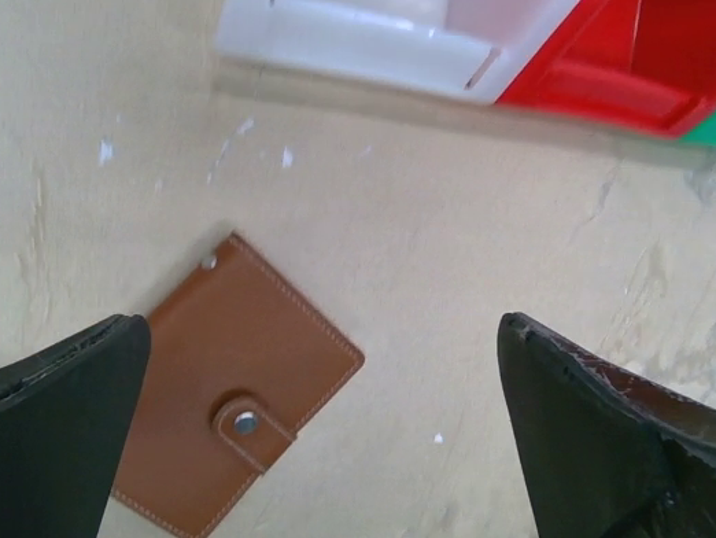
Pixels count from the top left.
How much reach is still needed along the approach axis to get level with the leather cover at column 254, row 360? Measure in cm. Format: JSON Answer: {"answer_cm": 3.9}
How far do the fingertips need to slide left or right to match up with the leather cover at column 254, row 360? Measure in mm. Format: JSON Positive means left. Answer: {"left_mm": 31}
